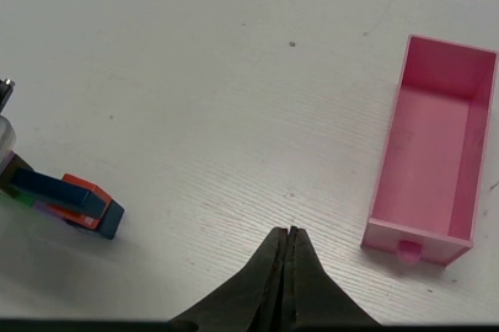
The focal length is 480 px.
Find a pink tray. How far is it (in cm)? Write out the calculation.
Pixel: (433, 148)
Opposite edges: (413, 258), (462, 46)
Size in pixels = sqrt((462 - 413)^2 + (258 - 46)^2) = 218 px
Actual size ≈ 17.7 cm
Depth = focal length * actual size / size in pixels = 480 * 17.7 / 218 = 39.0 cm
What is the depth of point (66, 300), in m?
0.394
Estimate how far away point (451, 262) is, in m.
0.382
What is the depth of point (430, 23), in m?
0.483
